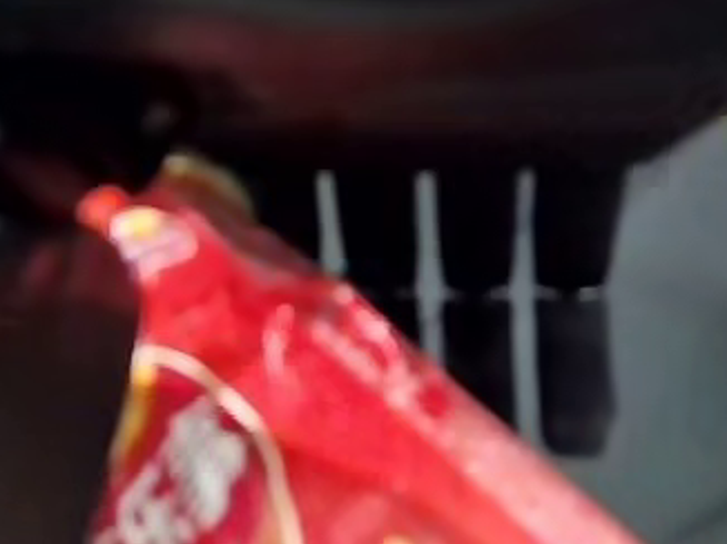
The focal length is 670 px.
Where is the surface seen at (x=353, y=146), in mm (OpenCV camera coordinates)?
(-1, -14, 76)

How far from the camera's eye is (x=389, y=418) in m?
0.08

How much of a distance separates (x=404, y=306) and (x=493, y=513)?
4.6 centimetres

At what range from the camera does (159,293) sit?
0.314 ft

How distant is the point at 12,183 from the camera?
0.07m

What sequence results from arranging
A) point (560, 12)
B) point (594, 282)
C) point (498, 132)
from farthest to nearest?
point (594, 282) > point (498, 132) > point (560, 12)

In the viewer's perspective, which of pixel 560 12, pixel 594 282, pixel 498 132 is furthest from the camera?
pixel 594 282

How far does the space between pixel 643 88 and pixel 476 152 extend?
0.02 m

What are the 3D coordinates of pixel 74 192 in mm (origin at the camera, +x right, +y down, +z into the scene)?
(-29, -8, 75)

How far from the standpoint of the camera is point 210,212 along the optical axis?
0.327ft

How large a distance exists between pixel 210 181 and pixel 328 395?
0.120ft

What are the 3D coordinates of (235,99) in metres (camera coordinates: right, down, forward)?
(-0.012, -0.016, 0.067)

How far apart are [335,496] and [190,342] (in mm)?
29

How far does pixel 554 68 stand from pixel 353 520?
56 mm

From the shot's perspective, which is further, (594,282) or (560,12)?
(594,282)

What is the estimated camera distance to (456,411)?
0.08 metres

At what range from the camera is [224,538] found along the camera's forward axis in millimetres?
87

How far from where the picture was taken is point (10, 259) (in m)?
0.07

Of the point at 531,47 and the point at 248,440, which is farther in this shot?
the point at 248,440

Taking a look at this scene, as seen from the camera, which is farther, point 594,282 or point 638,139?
point 594,282

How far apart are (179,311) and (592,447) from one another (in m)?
0.07

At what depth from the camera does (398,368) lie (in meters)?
0.09

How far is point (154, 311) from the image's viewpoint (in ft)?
0.31
